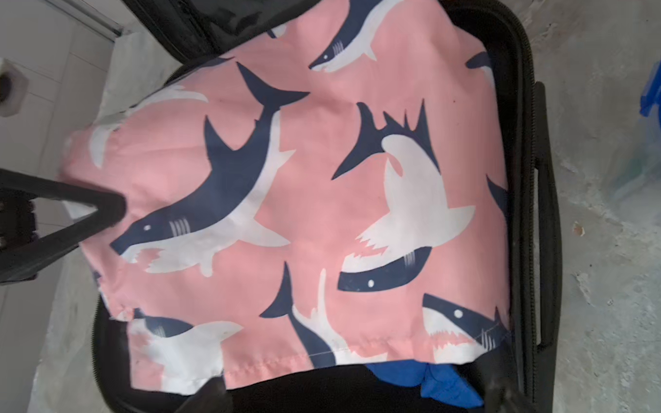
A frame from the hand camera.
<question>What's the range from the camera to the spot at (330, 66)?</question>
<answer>It's roughly 9.5 inches from the lens.</answer>
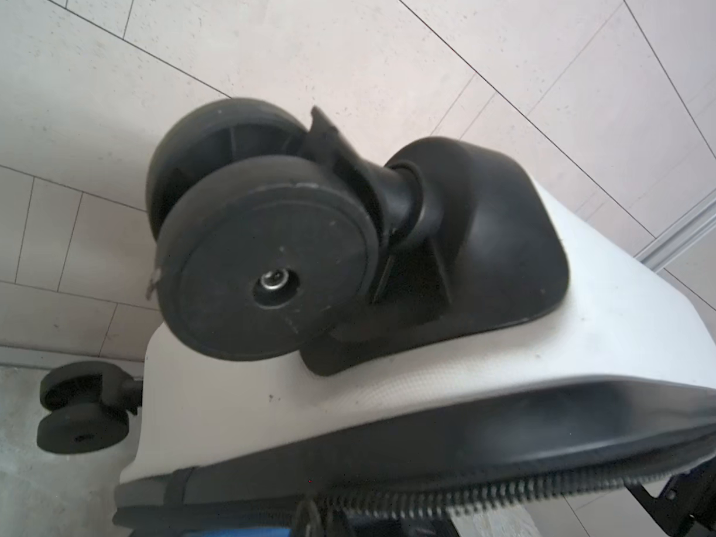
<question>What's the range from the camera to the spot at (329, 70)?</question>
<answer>It's roughly 14.8 inches from the lens.</answer>
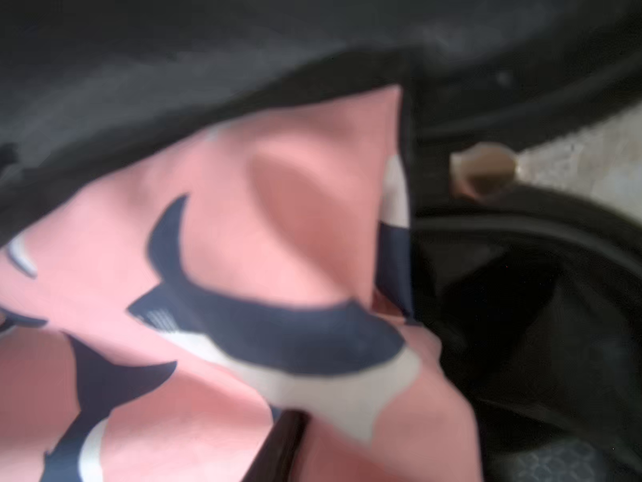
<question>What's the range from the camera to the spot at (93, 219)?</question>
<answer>It's roughly 3.2 inches from the lens.</answer>
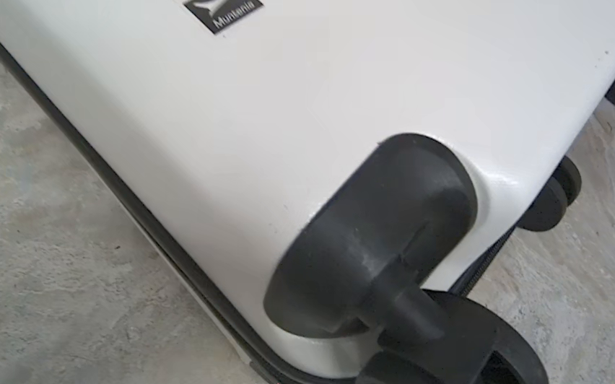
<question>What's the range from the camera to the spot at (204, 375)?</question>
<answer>It's roughly 13.0 inches from the lens.</answer>
